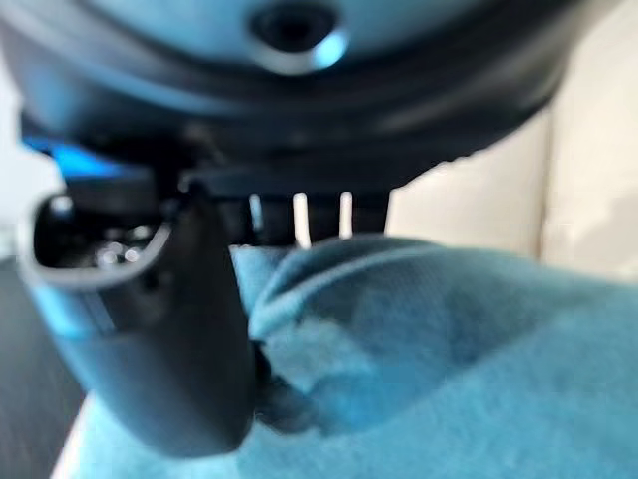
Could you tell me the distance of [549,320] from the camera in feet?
0.290

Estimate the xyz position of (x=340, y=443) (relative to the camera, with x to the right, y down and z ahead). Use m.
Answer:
(0.006, 0.051, 0.079)

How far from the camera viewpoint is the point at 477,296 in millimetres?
94

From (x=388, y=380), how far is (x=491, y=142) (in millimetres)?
66

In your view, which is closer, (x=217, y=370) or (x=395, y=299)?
(x=217, y=370)

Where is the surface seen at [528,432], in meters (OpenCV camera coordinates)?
(0.054, 0.047, 0.077)

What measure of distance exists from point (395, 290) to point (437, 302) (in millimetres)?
13

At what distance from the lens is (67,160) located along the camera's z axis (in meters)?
0.051

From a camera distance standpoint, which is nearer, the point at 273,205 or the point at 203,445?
the point at 203,445

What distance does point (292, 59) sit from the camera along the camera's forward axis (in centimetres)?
4.5

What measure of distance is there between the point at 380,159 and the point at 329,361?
0.187 ft

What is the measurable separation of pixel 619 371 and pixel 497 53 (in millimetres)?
90

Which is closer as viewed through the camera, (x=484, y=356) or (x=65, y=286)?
(x=65, y=286)

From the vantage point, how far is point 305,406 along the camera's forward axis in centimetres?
8.3

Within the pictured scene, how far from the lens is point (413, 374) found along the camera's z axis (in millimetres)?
86

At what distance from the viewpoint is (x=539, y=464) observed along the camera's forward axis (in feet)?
0.241

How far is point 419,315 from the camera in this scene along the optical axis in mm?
93
